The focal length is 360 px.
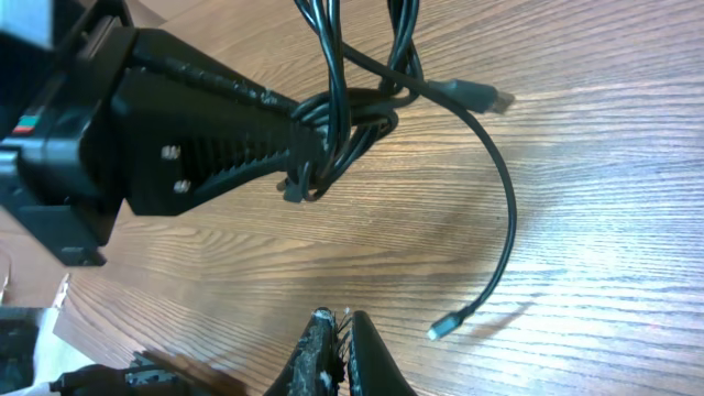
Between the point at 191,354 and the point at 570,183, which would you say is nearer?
the point at 570,183

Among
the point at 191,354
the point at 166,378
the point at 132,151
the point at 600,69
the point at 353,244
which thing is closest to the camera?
the point at 132,151

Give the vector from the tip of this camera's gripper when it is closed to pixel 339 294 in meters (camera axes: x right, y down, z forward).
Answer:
(-0.010, 0.075, 0.305)

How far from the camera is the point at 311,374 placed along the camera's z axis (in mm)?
61

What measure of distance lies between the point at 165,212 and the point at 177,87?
0.054 meters

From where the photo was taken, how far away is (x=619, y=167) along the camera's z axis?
0.285 meters

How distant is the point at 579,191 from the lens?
0.297 m

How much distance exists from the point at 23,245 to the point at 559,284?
3.207ft

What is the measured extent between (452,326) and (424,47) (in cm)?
31.7

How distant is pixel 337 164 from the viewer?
0.570 ft

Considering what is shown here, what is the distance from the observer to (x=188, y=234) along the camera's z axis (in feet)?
1.955

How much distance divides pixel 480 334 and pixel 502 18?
326 millimetres

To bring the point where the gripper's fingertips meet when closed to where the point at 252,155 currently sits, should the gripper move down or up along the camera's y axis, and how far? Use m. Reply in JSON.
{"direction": "up", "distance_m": 0.052}

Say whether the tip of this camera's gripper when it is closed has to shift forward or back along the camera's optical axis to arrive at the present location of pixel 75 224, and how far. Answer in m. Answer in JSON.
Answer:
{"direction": "forward", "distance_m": 0.020}

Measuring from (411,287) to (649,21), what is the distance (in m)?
0.314

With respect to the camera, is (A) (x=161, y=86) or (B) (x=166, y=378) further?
(B) (x=166, y=378)

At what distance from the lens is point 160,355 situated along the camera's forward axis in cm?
54.9

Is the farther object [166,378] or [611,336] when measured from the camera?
[166,378]

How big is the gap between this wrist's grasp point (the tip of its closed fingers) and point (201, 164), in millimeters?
92

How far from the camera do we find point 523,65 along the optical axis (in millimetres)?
355

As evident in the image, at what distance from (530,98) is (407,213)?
0.164m

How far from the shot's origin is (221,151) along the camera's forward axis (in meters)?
0.143

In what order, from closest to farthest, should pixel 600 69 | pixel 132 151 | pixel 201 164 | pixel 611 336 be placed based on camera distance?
1. pixel 132 151
2. pixel 201 164
3. pixel 611 336
4. pixel 600 69

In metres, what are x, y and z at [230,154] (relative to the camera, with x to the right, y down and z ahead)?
(-0.049, -0.017, 0.147)

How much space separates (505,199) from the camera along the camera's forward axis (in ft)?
1.078

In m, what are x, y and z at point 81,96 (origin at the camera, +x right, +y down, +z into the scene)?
(-0.085, -0.032, 0.113)

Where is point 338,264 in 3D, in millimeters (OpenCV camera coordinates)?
(-12, 79, 412)
